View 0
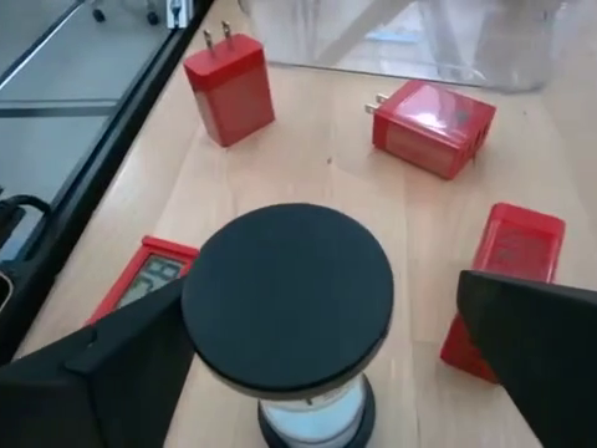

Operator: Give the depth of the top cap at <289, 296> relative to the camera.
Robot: The depth is 83 mm.
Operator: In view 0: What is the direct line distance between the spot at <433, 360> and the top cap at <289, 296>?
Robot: Close to 115 mm.
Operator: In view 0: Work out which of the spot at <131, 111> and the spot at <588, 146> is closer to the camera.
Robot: The spot at <588, 146> is nearer.
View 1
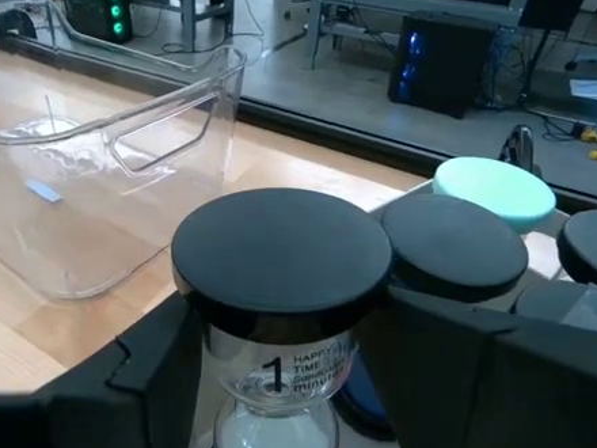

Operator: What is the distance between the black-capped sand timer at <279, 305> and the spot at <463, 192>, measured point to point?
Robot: It's about 120 mm.
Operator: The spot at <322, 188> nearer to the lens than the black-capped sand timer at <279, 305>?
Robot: nope
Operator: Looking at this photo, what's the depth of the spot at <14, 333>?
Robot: Around 213 mm.
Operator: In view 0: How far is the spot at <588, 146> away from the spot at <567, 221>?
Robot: It's about 64 mm.
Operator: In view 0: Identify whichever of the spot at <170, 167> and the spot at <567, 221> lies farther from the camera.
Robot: I think the spot at <170, 167>.
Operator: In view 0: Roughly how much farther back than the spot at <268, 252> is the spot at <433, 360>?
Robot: The gap is 82 mm.
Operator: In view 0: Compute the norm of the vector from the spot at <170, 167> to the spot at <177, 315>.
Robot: They're about 200 mm apart.
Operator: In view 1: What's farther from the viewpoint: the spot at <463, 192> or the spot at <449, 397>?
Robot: I think the spot at <463, 192>.
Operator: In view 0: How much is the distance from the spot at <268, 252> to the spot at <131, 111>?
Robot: About 272 mm.
